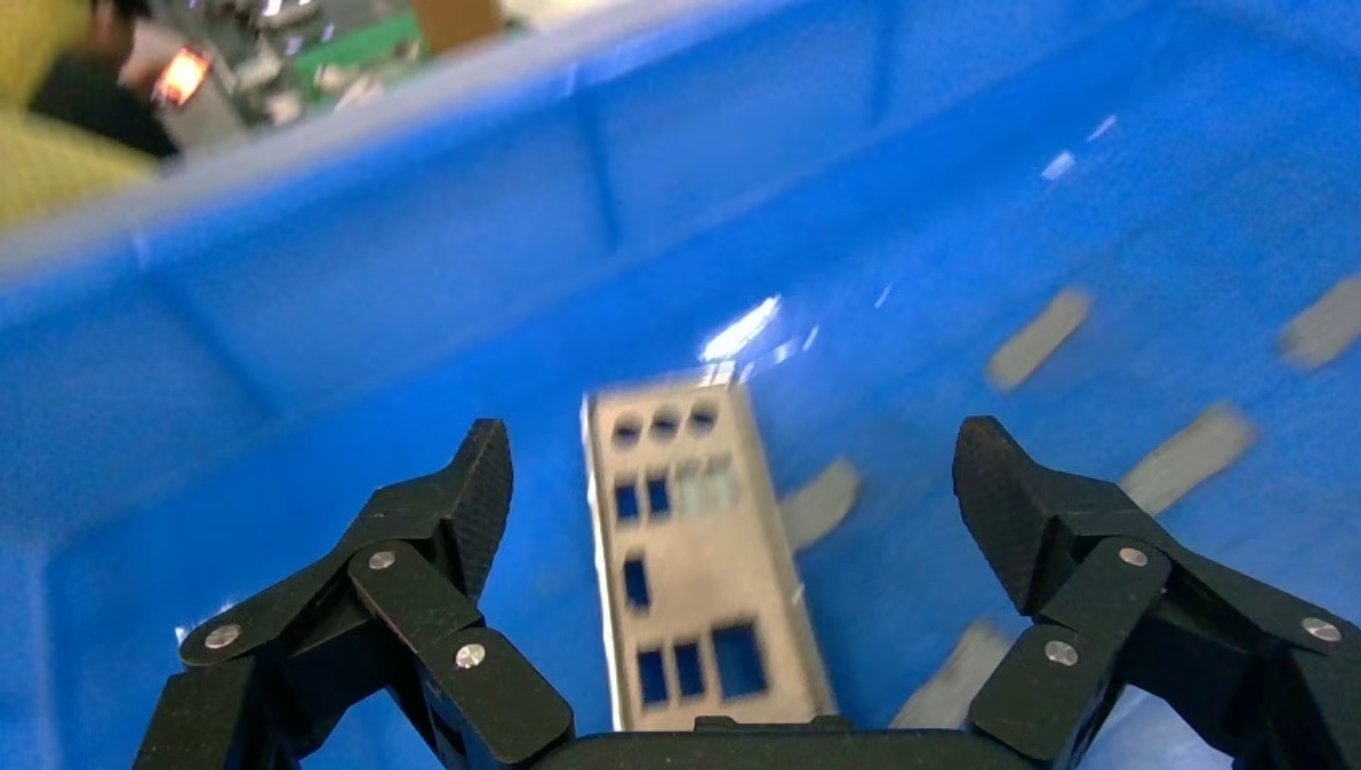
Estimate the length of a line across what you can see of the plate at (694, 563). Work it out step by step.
Real size ≈ 4.9 cm
Edge pixels: (597, 566), (790, 545)
Size in the image = sqrt((790 - 597)^2 + (566 - 545)^2) = 194 px
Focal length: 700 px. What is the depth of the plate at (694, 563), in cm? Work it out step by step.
Depth = focal length * real size / size in the image = 700 * 4.9 / 194 = 17.7 cm
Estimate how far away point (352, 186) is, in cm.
18.2
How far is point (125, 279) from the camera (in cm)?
16.6
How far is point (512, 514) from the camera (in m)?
0.20
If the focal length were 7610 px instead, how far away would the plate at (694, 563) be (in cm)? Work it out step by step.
Depth = focal length * real size / size in the image = 7610 * 4.9 / 194 = 192.2 cm
